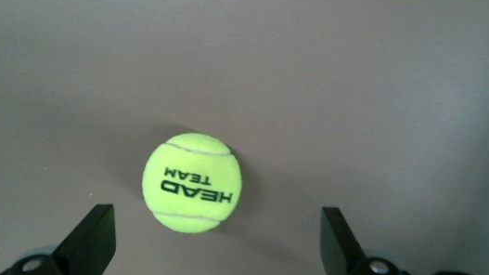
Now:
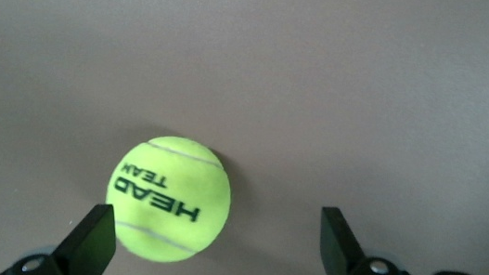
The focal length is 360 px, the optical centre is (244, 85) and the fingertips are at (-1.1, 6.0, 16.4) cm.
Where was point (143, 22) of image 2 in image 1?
[153, 31]
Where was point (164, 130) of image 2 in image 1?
[181, 127]
